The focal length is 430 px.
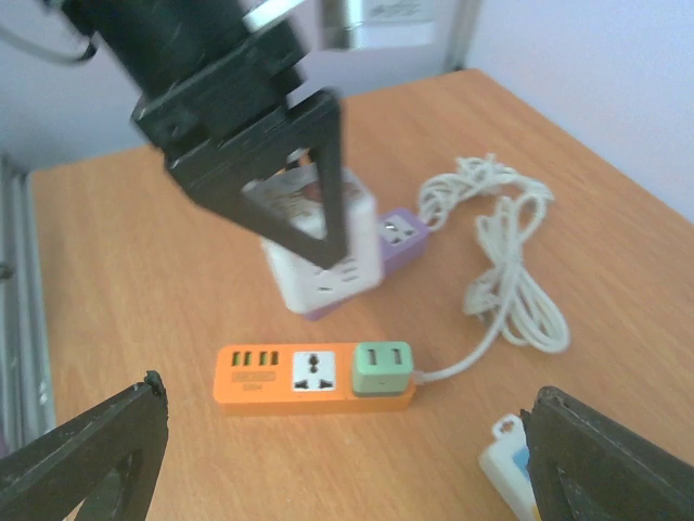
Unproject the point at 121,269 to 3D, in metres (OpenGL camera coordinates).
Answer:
(-0.227, -0.013, -0.434)

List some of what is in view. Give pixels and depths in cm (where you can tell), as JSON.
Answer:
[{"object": "orange power strip", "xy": [294, 376], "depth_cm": 33.8}, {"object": "green adapter", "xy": [382, 368], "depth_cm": 29.8}, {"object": "coiled white cable", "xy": [510, 255]}]

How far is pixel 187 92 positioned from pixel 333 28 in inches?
2.92

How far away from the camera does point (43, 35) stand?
47.7 centimetres

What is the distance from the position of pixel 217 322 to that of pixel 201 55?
28.9 centimetres

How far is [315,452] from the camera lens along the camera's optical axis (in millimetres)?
331

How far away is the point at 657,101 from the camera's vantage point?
0.508 metres

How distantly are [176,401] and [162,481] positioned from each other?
0.200ft

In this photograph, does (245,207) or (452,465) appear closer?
(245,207)

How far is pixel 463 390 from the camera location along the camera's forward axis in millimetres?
369

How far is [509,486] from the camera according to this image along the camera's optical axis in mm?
298

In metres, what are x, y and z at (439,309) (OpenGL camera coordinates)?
(0.095, -0.052, -0.421)

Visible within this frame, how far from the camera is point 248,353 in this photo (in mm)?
352

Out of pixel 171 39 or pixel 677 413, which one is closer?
pixel 171 39

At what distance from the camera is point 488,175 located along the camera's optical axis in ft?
1.631

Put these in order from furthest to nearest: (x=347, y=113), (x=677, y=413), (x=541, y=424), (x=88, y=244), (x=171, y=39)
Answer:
(x=347, y=113), (x=88, y=244), (x=677, y=413), (x=171, y=39), (x=541, y=424)

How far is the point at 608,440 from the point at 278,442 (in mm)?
306

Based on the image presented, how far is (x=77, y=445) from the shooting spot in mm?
65
